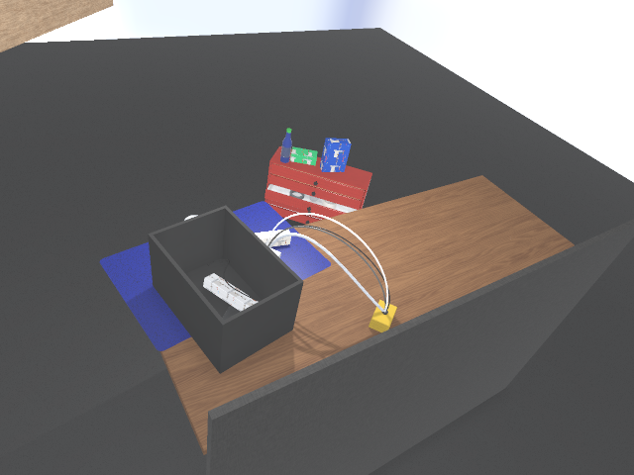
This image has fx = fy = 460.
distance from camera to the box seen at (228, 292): 1.41 m
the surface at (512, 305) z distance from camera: 1.51 m
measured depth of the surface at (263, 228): 1.73 m
